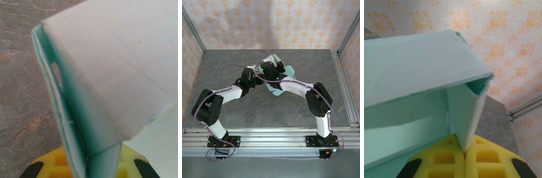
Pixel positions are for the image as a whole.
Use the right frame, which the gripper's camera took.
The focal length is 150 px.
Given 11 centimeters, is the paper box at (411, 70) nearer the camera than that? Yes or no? yes
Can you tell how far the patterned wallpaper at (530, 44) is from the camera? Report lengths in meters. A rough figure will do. 0.41 meters from the camera.
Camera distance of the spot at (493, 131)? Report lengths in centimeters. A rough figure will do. It's roughly 47 centimeters from the lens.
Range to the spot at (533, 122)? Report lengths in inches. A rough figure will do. Maybe 24 inches.
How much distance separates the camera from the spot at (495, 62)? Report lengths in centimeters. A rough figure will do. Depth: 46 centimeters.
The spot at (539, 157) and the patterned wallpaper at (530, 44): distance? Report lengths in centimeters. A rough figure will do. Straight line: 43 centimeters.
